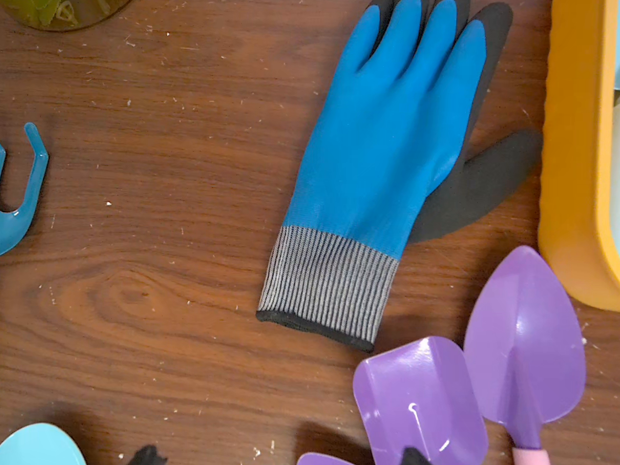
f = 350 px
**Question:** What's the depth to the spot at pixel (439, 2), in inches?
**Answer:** About 9.8 inches.

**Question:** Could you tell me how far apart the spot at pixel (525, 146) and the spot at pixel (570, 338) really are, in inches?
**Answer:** About 4.5 inches.

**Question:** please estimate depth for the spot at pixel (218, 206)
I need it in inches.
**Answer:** About 9.7 inches.

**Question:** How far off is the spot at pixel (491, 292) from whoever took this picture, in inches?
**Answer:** About 9.2 inches.

